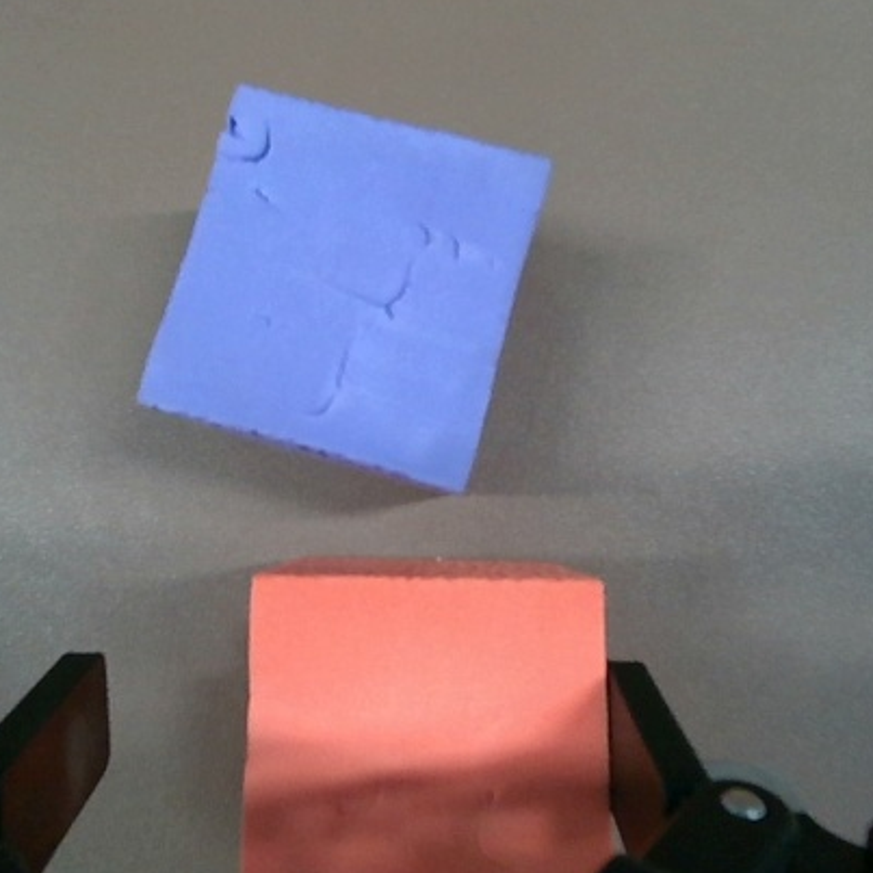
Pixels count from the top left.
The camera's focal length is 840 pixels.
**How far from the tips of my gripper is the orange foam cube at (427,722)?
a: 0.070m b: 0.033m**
b

